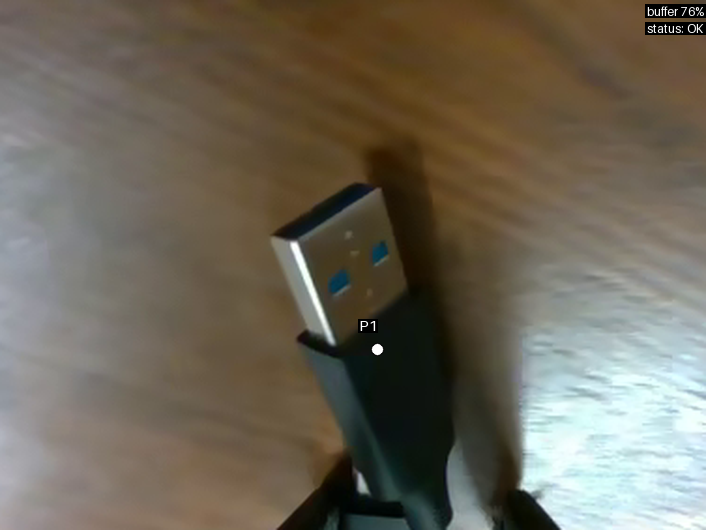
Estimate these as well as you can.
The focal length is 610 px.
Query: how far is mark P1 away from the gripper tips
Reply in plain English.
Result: 1.5 inches, roughly.
